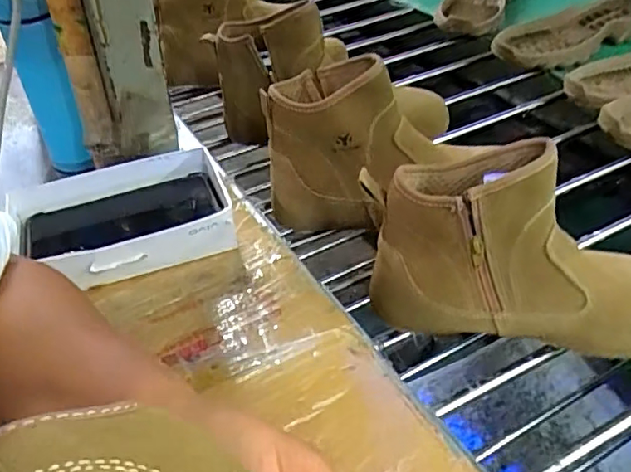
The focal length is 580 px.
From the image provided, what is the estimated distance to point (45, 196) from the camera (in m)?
0.499

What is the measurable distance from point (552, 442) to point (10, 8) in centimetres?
93.6

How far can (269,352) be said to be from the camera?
43.0cm

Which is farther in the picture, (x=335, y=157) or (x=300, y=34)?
(x=300, y=34)

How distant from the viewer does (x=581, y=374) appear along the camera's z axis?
94.5 cm

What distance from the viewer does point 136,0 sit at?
45.6 centimetres

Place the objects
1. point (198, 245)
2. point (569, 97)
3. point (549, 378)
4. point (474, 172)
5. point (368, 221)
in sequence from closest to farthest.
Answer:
point (474, 172) → point (198, 245) → point (368, 221) → point (569, 97) → point (549, 378)

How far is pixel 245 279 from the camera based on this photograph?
1.583ft

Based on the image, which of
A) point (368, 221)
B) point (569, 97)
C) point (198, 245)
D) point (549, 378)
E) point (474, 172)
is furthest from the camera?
point (549, 378)

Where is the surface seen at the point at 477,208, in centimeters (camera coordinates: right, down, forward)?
(11.0, -1.9, 40.3)

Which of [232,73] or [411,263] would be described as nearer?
[411,263]

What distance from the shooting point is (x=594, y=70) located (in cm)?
78.7

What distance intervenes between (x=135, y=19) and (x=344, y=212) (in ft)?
0.828

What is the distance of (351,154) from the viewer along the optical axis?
52.7 centimetres

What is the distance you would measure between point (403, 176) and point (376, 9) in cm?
65.3

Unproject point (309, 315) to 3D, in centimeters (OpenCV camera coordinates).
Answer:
(-0.6, 6.3, 45.5)

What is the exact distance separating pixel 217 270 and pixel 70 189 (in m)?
0.156

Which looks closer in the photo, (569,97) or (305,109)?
(305,109)

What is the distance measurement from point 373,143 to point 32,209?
316 mm

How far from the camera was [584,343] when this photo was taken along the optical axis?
17.80 inches

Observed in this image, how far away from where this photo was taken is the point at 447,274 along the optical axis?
0.436 meters

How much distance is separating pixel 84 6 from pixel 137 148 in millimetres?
129

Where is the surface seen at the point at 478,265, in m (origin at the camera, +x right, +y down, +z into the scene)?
(0.117, 0.022, 0.430)
